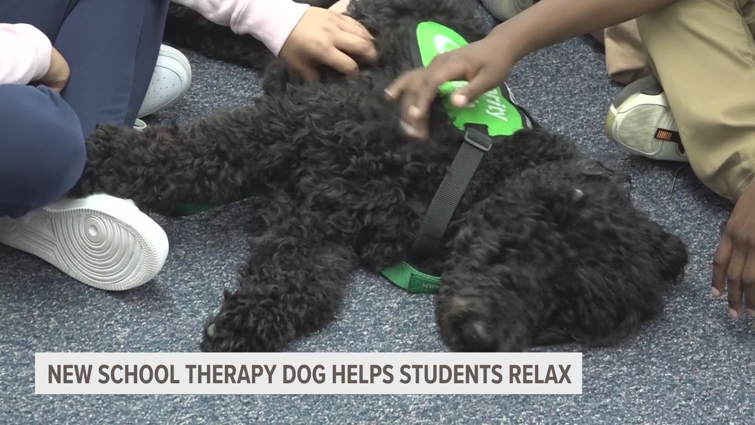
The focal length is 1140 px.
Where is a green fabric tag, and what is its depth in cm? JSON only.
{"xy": [483, 104], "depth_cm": 117.0}
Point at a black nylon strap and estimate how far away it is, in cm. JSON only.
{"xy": [451, 193], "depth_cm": 110.1}
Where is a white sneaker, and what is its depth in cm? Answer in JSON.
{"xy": [645, 122], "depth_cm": 135.6}
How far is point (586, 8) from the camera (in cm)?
119.6
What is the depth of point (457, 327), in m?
1.07
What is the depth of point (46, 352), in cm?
104.6
